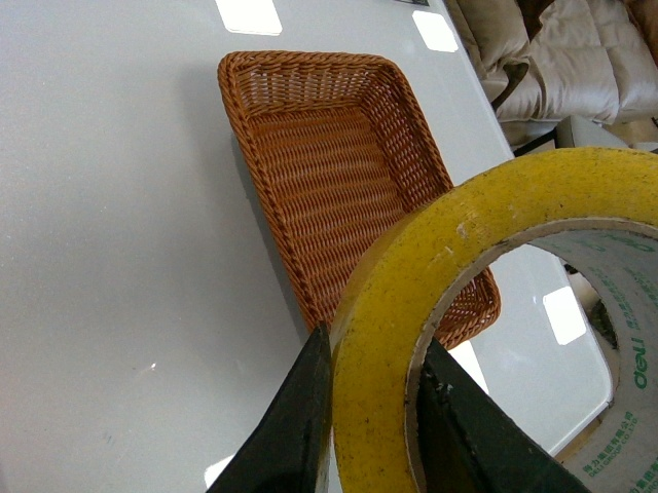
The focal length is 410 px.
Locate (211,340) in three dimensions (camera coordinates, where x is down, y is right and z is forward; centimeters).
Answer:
(7.8, -10.4, 36.2)

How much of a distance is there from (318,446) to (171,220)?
35.1 centimetres

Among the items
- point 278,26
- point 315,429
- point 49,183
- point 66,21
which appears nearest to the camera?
point 315,429

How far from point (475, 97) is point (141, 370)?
668 mm

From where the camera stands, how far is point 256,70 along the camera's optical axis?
41.9cm

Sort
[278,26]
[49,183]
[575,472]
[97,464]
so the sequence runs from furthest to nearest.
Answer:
[278,26] → [49,183] → [97,464] → [575,472]

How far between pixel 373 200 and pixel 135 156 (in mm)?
258

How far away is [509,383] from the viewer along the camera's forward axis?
0.514 meters

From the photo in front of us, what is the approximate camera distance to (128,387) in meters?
0.320

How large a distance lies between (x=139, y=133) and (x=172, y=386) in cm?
24.1

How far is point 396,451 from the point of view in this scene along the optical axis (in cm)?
8.2

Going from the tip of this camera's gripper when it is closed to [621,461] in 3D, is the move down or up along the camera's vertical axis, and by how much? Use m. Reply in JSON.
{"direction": "down", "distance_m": 0.040}

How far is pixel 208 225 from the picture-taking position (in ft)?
1.301

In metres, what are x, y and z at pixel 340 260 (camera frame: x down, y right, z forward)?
(0.009, 0.013, 0.434)

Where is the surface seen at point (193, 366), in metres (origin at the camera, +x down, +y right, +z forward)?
(0.097, -0.115, 0.349)

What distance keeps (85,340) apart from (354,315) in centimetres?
31.0

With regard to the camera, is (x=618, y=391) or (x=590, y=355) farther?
(x=590, y=355)

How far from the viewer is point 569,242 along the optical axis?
11.6 centimetres

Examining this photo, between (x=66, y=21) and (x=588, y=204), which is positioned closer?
(x=588, y=204)

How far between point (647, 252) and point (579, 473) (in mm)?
73

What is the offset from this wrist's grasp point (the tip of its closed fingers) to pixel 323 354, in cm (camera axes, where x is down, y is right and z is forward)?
(0.0, -1.0, -1.7)

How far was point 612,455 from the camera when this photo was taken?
0.122m

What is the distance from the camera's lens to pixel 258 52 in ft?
1.376

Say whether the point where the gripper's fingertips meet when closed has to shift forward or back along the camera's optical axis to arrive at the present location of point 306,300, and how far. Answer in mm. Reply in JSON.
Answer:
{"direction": "forward", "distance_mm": 252}

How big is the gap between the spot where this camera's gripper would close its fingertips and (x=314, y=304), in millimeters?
255

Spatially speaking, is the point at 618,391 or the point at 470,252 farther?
the point at 618,391

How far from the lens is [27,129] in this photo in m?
0.349
